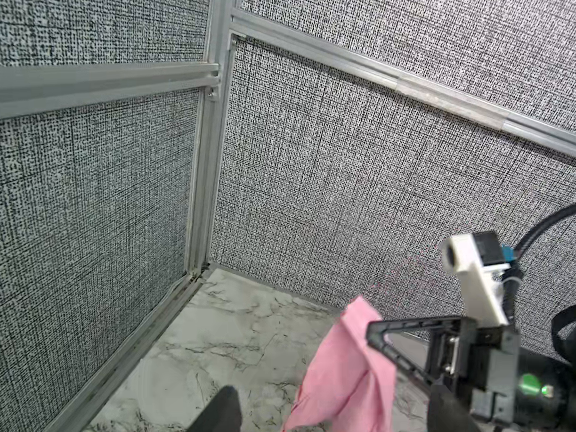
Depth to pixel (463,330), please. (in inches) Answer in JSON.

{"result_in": 9.3}

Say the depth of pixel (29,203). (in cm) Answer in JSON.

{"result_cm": 36.4}

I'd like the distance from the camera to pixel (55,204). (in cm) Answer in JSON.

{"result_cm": 39.2}

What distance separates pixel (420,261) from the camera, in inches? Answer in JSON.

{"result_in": 25.7}

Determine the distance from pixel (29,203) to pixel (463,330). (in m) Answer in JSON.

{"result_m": 0.435}

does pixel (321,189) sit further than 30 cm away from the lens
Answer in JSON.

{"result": true}

